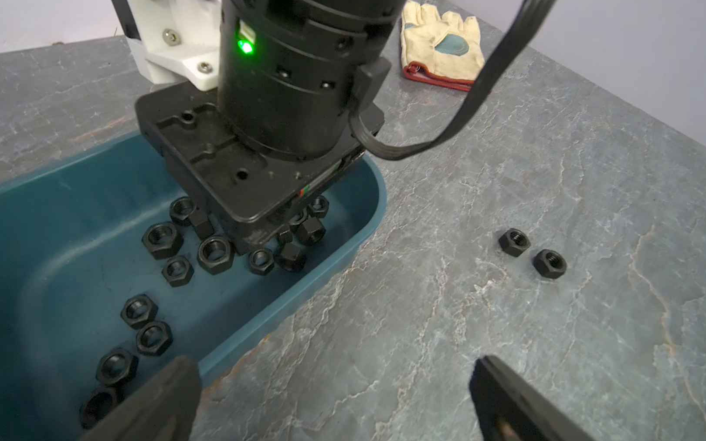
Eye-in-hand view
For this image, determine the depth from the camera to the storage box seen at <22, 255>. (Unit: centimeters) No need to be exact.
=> 18 cm
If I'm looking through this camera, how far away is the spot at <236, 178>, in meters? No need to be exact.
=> 0.10 m
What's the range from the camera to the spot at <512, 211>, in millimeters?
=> 308 mm
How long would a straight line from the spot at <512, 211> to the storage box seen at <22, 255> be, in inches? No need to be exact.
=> 16 in
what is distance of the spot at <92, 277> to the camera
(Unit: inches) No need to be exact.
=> 8 in
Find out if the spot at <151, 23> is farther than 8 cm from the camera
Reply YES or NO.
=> YES
